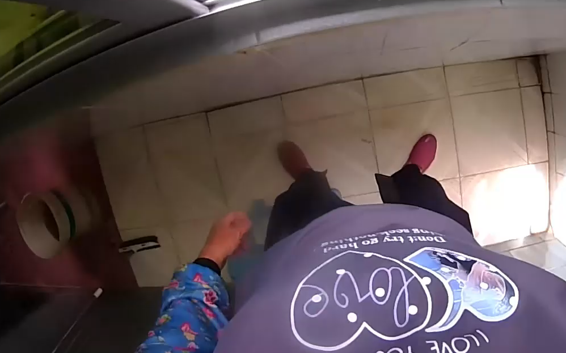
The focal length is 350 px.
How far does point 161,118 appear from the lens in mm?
1289

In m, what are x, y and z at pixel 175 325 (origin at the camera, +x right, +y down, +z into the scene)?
(-0.129, 0.174, 0.373)

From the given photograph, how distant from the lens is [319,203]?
1.10 m

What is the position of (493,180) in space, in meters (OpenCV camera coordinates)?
(0.750, 0.017, 1.093)

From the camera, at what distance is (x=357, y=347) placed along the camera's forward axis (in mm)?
183

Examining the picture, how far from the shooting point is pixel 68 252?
1.20 metres

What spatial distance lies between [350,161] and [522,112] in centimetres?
65.6

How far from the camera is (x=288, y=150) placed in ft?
3.97

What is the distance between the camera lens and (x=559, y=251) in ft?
2.98

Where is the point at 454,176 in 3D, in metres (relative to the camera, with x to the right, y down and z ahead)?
(0.596, 0.001, 1.123)

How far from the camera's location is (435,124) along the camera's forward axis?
1.10 meters

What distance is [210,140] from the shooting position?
4.239 feet

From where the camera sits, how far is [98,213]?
4.508ft
